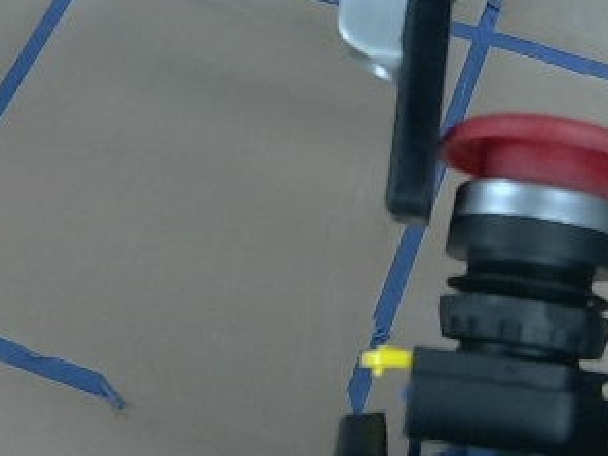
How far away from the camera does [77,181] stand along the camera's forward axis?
0.517 m

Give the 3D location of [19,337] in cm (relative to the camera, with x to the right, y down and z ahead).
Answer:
(-13.5, 5.2, 48.8)

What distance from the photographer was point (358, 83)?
0.522 meters

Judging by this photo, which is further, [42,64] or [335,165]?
[42,64]

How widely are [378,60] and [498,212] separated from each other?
34 mm

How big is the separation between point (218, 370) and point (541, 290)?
1.117 feet

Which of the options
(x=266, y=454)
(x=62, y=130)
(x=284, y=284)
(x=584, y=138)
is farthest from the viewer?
(x=62, y=130)

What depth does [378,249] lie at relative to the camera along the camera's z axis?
0.485m

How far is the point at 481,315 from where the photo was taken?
144 millimetres

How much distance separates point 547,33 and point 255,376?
246 mm

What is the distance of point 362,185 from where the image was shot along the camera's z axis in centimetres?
49.9

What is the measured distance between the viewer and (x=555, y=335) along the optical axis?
14.1 cm

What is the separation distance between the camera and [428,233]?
48.5cm

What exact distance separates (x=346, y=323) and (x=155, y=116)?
0.157m

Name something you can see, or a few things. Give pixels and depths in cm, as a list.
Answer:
- button (528, 274): 14.5 cm

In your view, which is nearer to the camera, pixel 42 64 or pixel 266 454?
pixel 266 454

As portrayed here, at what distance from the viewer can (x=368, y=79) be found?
522 millimetres

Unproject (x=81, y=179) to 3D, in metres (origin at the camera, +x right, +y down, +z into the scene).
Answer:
(-0.115, -0.026, 0.517)
